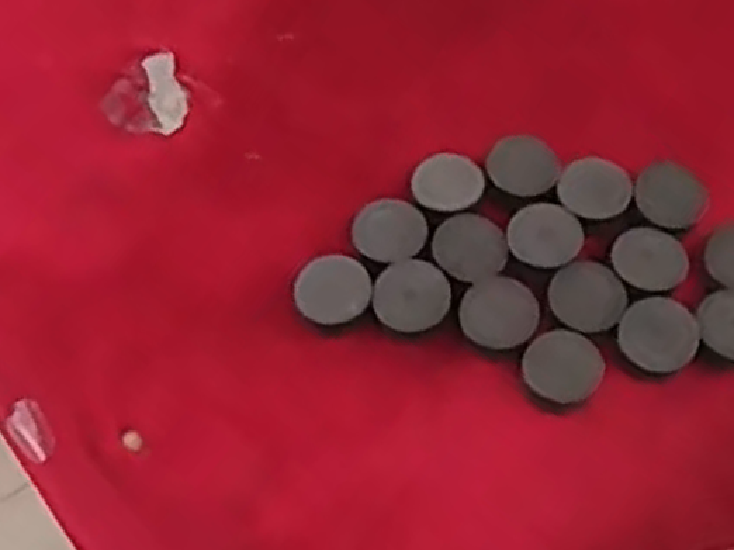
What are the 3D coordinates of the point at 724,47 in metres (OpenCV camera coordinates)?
(0.182, -0.116, 0.536)

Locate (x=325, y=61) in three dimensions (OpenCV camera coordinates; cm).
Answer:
(-2.0, -10.6, 53.3)

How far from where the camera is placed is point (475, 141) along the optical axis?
1.685 ft

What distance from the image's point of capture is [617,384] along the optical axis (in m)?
0.442

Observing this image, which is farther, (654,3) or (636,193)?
(654,3)

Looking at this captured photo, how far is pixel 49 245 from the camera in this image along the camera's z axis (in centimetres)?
49.2

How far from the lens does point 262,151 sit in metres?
0.511

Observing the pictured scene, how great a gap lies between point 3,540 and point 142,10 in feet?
2.605

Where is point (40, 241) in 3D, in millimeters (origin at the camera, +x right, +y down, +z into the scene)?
(-149, -15, 494)

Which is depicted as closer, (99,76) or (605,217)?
(605,217)

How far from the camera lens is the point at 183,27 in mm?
546

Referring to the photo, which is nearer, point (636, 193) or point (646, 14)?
point (636, 193)

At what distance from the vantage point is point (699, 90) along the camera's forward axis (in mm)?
528

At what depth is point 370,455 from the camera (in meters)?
0.443

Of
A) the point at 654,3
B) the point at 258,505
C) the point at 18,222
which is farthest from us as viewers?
the point at 654,3

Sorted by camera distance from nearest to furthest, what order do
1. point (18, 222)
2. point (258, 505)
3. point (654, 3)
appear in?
1. point (258, 505)
2. point (18, 222)
3. point (654, 3)

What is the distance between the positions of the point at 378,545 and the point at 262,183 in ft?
0.580

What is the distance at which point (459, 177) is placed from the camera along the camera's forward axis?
0.480 meters

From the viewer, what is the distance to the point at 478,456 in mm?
438

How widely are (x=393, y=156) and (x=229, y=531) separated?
7.35 inches

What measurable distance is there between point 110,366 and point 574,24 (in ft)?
0.940

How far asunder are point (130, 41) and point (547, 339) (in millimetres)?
260

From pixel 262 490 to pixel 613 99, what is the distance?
0.854 ft
